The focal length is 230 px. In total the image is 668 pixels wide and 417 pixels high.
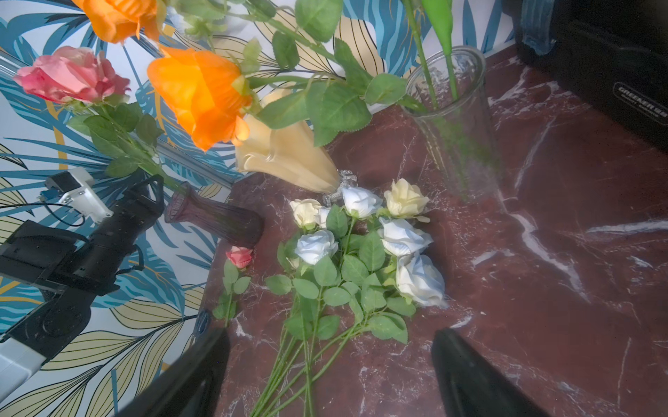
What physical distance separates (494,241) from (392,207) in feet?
0.47

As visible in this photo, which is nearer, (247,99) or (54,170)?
(247,99)

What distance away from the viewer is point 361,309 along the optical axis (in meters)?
0.38

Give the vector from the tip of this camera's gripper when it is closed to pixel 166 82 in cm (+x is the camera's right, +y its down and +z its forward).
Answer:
(-10.4, -12.4, 5.5)

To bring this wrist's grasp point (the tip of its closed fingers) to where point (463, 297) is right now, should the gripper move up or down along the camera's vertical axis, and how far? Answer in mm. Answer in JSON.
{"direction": "down", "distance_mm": 67}

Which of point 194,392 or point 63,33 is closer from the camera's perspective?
point 194,392

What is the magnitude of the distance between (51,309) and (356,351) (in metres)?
0.43

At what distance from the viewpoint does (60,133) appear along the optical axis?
59.6cm

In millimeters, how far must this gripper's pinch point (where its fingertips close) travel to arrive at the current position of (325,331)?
365

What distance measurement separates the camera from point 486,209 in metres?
0.34

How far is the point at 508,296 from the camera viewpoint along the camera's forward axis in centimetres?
29.2

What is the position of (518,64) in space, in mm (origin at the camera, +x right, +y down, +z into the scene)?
(323, -222, 395)

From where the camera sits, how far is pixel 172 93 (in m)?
0.15

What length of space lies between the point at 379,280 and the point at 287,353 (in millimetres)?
242

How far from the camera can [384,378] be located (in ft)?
1.12

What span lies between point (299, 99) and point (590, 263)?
13.88 inches

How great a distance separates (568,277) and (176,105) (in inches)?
16.29

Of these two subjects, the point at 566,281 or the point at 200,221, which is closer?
the point at 566,281

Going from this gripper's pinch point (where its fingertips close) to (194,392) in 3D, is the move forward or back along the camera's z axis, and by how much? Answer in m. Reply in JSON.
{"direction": "back", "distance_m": 0.020}

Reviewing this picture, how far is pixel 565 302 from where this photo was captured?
262 mm

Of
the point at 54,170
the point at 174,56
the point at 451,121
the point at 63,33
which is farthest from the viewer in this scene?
the point at 54,170

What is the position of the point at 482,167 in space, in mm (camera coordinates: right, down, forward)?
(194, -44, 294)

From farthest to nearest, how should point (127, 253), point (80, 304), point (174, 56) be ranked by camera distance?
point (127, 253) → point (80, 304) → point (174, 56)

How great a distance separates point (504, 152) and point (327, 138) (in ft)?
1.07

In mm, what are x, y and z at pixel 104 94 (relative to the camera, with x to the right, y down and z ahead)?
(-285, -132, 298)

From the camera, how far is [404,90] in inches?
7.55

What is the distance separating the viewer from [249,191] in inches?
31.34
